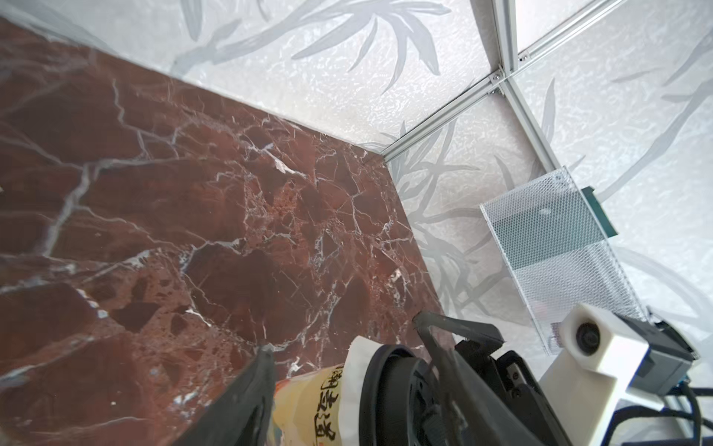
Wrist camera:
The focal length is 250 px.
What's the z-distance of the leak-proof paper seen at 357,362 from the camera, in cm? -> 15.6 cm.
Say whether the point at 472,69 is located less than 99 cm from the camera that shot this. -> Yes.
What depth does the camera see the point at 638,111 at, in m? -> 0.535 m.
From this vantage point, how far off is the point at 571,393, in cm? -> 17.0 cm.
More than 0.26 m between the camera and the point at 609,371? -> No.
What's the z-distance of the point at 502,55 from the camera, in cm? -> 56.0 cm.
